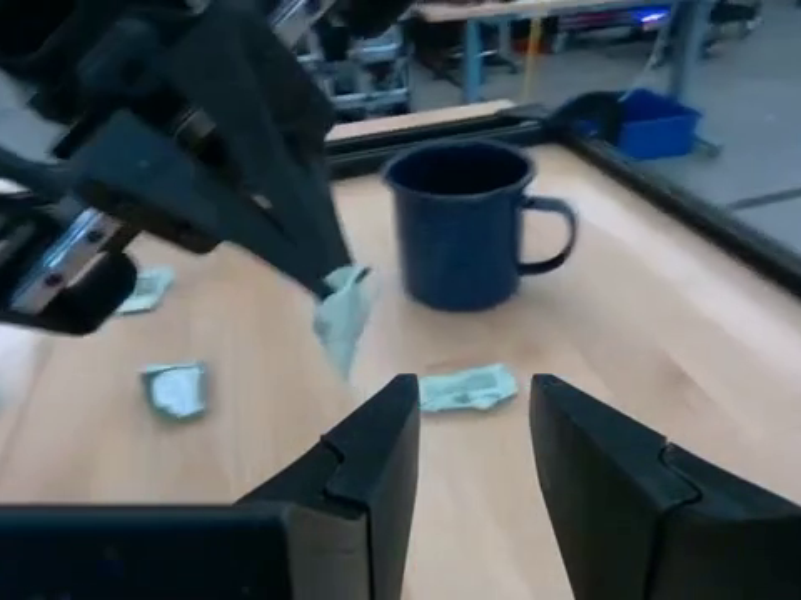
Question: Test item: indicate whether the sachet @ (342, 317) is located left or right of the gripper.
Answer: left

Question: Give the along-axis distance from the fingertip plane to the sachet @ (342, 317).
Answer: 2.8 centimeters

